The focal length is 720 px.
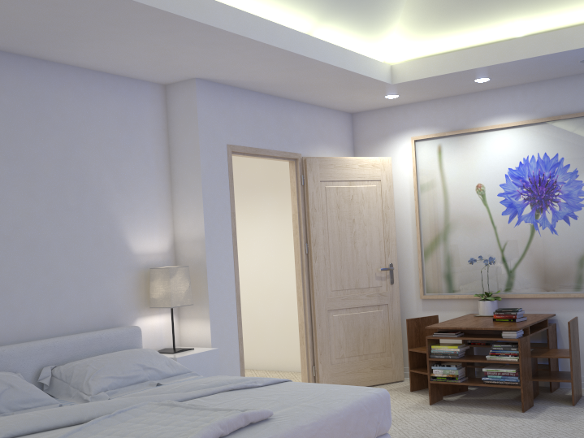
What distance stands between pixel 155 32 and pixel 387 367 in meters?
3.61

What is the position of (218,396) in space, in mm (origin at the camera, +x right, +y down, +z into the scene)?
(-376, 904, 3671)

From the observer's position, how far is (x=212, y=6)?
4024mm

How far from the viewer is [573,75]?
5.64 meters

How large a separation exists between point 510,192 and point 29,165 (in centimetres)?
371

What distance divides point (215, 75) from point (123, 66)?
2.15 feet

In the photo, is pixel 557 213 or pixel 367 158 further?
pixel 367 158

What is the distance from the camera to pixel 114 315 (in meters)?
4.81

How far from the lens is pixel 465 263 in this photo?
616 centimetres

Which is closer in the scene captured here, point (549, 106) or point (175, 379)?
point (175, 379)

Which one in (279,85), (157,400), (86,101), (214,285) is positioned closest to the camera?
(157,400)

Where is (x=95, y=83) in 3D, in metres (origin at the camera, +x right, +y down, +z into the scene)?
(-1.28, -0.89, 4.85)

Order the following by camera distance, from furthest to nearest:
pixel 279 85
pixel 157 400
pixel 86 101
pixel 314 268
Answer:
pixel 314 268, pixel 279 85, pixel 86 101, pixel 157 400

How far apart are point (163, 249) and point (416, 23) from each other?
8.19 ft

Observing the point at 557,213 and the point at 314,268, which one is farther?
the point at 314,268

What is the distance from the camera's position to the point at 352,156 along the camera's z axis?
681cm

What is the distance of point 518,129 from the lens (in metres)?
5.89

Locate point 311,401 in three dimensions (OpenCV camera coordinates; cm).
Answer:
(9, 88, 346)

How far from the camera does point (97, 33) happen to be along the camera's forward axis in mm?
4067

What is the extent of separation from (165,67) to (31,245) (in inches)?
56.5

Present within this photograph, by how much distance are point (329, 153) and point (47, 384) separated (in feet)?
10.9

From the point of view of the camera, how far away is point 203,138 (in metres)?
5.19

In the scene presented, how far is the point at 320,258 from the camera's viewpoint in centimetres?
611
